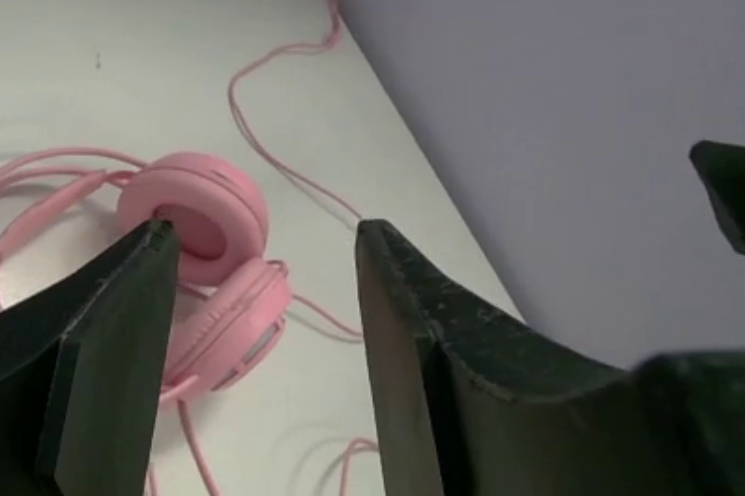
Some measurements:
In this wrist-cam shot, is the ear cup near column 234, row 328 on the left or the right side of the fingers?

Left

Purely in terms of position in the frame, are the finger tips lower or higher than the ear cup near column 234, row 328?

Higher

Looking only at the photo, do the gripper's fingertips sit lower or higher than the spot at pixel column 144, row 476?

Higher

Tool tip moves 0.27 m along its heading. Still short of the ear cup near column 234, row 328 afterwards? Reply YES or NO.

NO

